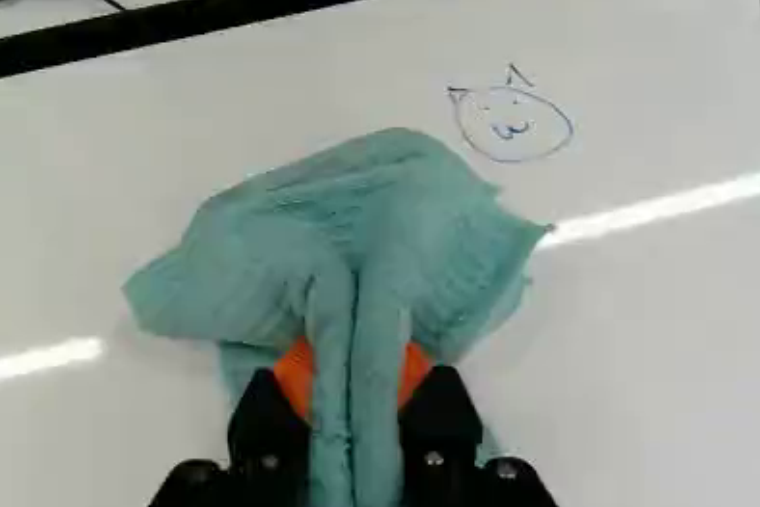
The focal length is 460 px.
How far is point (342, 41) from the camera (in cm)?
28.4
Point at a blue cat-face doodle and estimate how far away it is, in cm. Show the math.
Position in the image: (512, 124)
Opposite edges: (461, 131), (560, 109)
Span in pixels = √((560 - 461)² + (131 - 109)²) = 101 px
Physical span ≈ 6.0 cm
Distance from the camera = focal length · physical span / span in pixels = 460 · 6.0 / 101 = 27.3 cm
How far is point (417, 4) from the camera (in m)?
0.295
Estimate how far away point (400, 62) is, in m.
0.278
